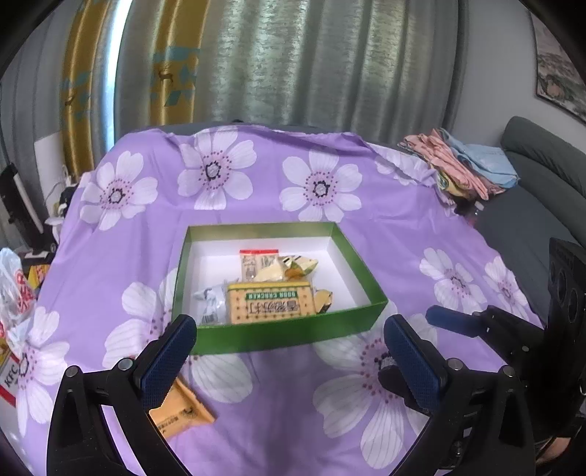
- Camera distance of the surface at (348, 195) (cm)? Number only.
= 61.7
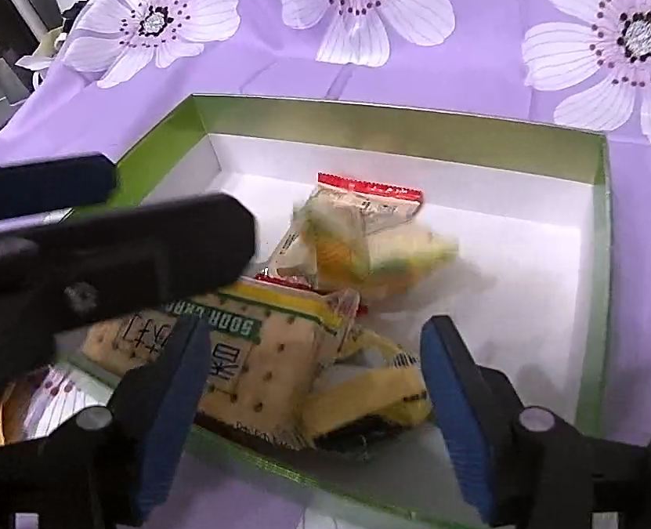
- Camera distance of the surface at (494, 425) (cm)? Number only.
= 8.1
